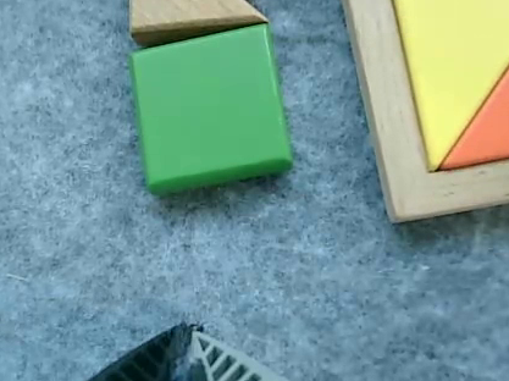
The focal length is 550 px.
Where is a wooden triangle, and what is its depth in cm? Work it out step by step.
Position in the image: (184, 0)
Endpoints: (129, 3), (249, 3)
Size in the image = 249 − 129 = 120 px
Real size ≈ 2.9 cm
Distance = focal length × real size / size in the image = 550 × 2.9 / 120 = 13.3 cm
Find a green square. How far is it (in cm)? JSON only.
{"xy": [210, 106], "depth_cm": 12.9}
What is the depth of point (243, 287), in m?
0.133
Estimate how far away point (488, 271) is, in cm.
12.6
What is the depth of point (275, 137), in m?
0.126
